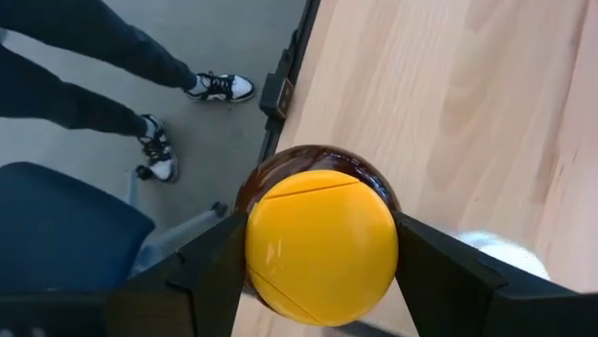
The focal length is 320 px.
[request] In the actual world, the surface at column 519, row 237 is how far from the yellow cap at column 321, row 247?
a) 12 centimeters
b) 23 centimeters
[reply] b
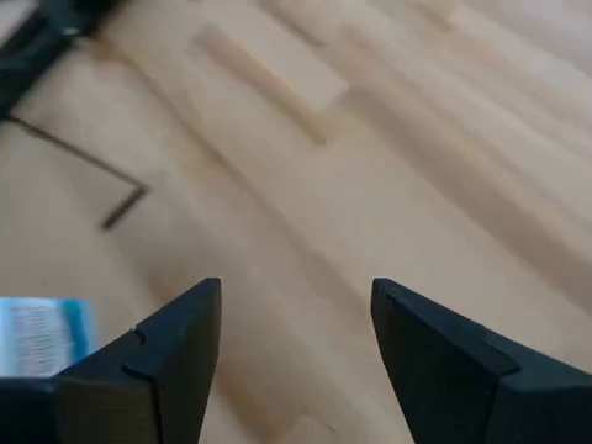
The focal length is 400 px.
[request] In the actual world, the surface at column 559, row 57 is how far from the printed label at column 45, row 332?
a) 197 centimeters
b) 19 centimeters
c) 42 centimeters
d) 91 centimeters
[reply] c
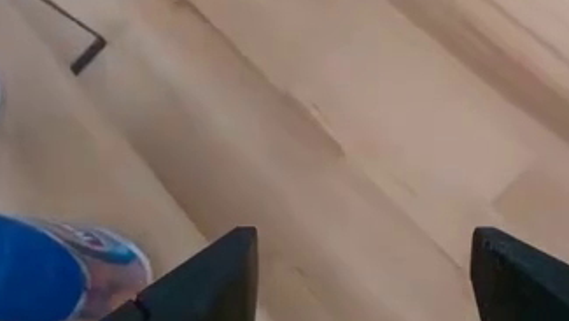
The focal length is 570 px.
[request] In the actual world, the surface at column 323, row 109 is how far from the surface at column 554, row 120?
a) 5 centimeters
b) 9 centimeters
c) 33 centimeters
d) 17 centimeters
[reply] d
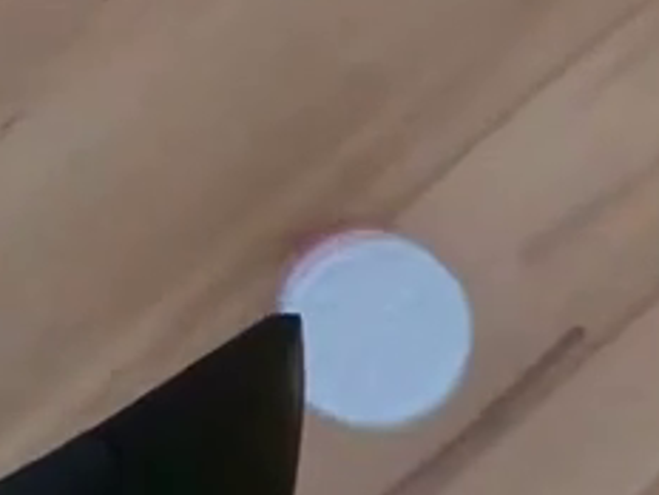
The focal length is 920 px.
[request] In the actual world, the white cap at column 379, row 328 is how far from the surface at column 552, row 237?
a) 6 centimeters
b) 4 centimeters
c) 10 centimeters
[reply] c
